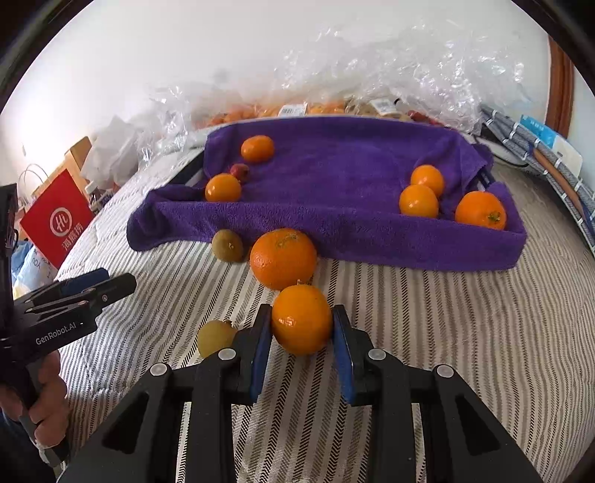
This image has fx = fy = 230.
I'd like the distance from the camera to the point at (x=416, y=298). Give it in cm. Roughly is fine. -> 13
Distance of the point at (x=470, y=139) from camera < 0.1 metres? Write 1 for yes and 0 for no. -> 0
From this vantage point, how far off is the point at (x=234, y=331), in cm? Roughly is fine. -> 11
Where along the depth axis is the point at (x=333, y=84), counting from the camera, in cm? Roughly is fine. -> 33
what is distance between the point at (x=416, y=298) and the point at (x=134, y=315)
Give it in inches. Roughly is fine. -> 8
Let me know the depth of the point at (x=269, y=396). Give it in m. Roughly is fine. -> 0.10
